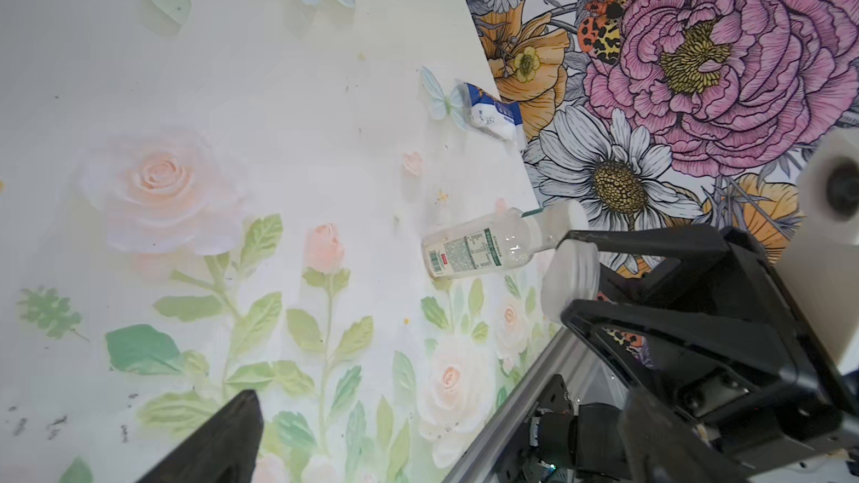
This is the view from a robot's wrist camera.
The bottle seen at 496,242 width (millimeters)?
58
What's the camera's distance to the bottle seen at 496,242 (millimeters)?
399
